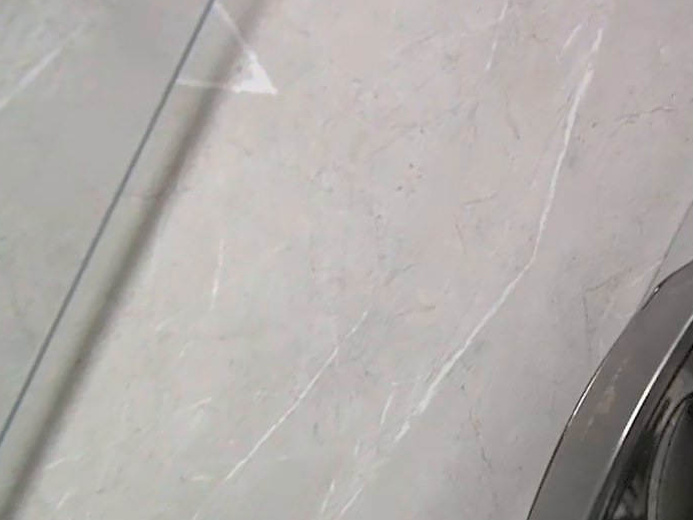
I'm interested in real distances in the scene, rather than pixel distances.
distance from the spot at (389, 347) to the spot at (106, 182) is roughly 12 centimetres
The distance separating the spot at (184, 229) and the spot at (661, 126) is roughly 23 centimetres.
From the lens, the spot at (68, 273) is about 28 centimetres away.
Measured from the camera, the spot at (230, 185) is 28 centimetres away.
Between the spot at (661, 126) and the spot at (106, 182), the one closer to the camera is the spot at (106, 182).
